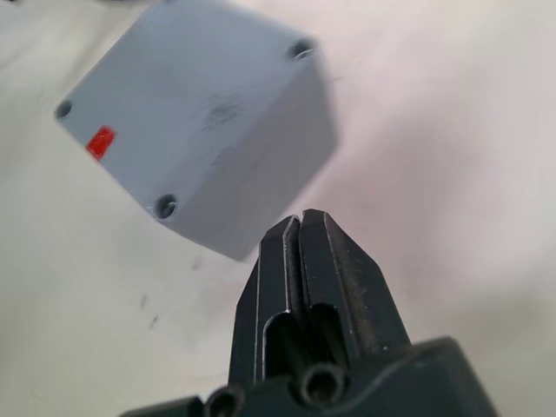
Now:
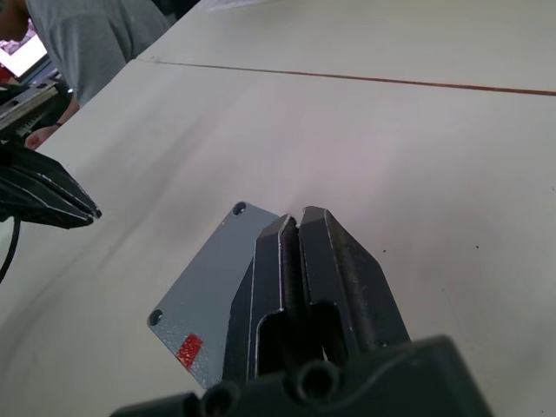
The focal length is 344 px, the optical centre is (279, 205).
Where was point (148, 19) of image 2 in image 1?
out of view
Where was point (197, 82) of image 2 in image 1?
out of view
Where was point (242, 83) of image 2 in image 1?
out of view
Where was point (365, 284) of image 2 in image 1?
on the gripper
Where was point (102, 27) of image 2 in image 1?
out of view
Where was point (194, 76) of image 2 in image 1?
out of view
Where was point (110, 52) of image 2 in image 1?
out of view
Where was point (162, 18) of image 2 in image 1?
out of view
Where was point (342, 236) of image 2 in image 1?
on the gripper
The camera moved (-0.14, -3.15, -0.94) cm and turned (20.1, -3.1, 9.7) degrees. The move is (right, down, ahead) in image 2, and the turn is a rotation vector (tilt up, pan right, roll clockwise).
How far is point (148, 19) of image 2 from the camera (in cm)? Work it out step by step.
In image 1: out of view, so can't triangulate
Depth ≈ 84.1 cm
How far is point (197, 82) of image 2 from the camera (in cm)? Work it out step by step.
In image 1: out of view, so can't triangulate
Depth ≈ 37.0 cm
